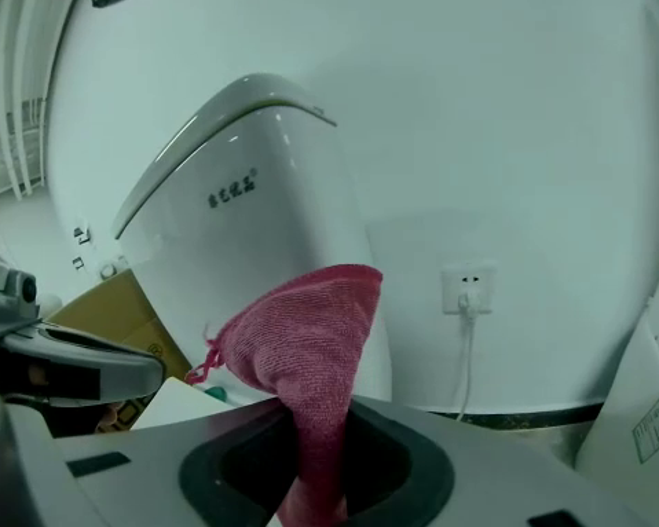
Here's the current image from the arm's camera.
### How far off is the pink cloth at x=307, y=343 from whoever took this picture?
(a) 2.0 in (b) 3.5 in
(b)

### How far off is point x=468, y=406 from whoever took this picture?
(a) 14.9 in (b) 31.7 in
(a)

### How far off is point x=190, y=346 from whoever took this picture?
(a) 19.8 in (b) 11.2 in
(b)

